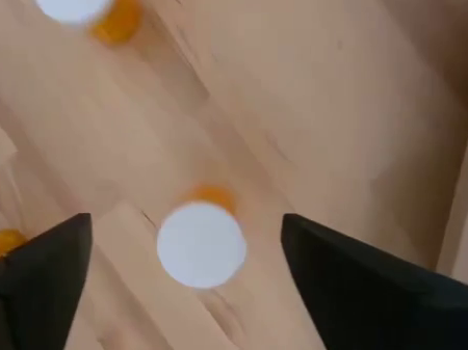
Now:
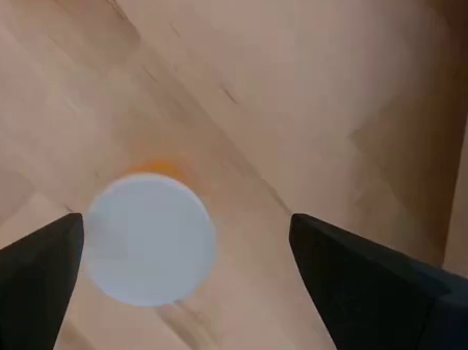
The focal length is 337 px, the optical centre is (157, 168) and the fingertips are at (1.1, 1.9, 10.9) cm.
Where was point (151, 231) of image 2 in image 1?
[203, 238]
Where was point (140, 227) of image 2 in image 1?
[196, 235]
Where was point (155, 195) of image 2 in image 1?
[208, 216]
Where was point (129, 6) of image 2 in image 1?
[201, 71]
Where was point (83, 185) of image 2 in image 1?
[156, 198]
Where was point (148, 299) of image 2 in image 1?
[191, 281]
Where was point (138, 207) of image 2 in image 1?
[197, 222]
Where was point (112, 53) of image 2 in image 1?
[187, 104]
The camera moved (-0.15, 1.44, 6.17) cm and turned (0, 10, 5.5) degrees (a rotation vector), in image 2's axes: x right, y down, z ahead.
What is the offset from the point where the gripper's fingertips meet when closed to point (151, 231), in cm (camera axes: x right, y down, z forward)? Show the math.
Same point in image 1: (203, 238)
Lens distortion: small
Without the rotation = (203, 238) rotated by (0, -10, -5.5) degrees = (150, 235)
Parallax in y = 235 − 231 = 4 px, too small to triangulate
Depth by eye ≈ 10.8 cm
Right of the camera = (x − centre x) × depth / focal length = (151 − 157) × 10.8 / 337 = -0.2 cm
Down from the camera = (y − centre y) × depth / focal length = (231 − 168) × 10.8 / 337 = 2.0 cm
Offset = (right, down, depth) − fingertips = (-0.2, 2.0, 10.8) − (1.1, 1.9, 10.9) = (-1.3, 0.1, -0.1) cm
If I closed now, would that point be between the fingertips? yes
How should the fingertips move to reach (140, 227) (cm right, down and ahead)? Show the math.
Same point in image 1: (196, 235)
Lens distortion: small
Without the rotation = (196, 235) rotated by (0, -10, -5.5) degrees = (143, 233)
Parallax in y = 233 − 227 = 6 px, too small to triangulate
Depth by eye ≈ 10.8 cm
Right of the camera = (x − centre x) × depth / focal length = (140 − 157) × 10.8 / 337 = -0.5 cm
Down from the camera = (y − centre y) × depth / focal length = (227 − 168) × 10.8 / 337 = 1.9 cm
Offset = (right, down, depth) − fingertips = (-0.5, 1.9, 10.8) − (1.1, 1.9, 10.9) = (-1.6, 0.0, -0.1) cm
If I closed now, would that point be between the fingertips? yes
